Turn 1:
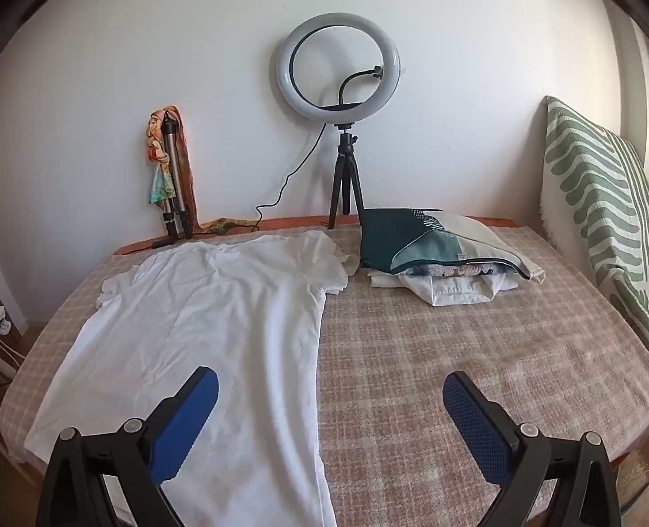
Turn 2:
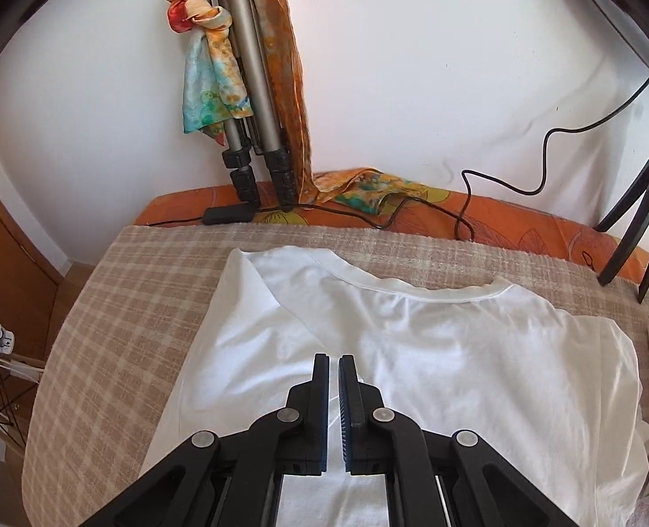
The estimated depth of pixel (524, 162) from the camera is 21.0 cm.
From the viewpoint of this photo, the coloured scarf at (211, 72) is 16.8 cm away.
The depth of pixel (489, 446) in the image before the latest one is 5.8 cm.
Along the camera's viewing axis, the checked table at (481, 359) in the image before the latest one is 25.3 cm out.
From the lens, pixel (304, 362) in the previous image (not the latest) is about 26.9 cm away.
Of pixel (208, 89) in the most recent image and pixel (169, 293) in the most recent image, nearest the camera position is pixel (208, 89) in the most recent image.
